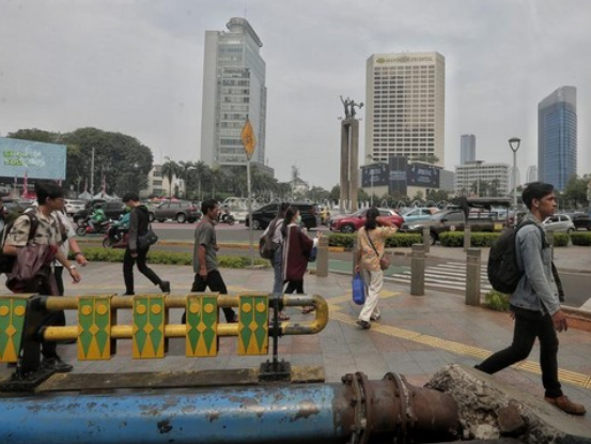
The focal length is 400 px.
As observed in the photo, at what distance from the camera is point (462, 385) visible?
81.1 inches

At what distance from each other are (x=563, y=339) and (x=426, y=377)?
2541 millimetres

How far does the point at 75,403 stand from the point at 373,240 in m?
4.40

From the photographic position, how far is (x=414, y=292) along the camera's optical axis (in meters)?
7.79

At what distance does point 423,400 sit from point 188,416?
3.63 ft

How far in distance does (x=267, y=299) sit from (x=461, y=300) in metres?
5.69

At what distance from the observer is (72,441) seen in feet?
5.63

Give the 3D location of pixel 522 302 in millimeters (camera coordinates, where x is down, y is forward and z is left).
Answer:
(621, 3133, -1753)

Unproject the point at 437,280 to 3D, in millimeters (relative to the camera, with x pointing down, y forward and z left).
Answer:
(1491, 10243, -3600)

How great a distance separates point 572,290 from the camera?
9.22 meters

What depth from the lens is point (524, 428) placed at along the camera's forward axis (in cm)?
185

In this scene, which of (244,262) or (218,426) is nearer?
(218,426)

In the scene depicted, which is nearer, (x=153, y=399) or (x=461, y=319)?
(x=153, y=399)

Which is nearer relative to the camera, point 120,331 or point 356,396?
point 356,396

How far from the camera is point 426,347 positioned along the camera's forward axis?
15.8 feet

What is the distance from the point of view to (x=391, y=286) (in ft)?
29.5

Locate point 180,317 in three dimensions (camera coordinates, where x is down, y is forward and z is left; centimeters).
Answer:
(144, 607, 174)

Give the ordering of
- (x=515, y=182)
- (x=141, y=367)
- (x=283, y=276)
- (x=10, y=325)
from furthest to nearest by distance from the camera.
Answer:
(x=515, y=182)
(x=283, y=276)
(x=141, y=367)
(x=10, y=325)

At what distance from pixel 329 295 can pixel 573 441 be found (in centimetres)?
600

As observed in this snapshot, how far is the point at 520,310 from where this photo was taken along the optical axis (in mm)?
3135

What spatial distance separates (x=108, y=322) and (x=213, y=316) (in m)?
0.76

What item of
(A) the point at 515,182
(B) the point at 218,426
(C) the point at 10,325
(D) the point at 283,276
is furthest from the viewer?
(A) the point at 515,182

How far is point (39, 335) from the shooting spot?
2.92 m
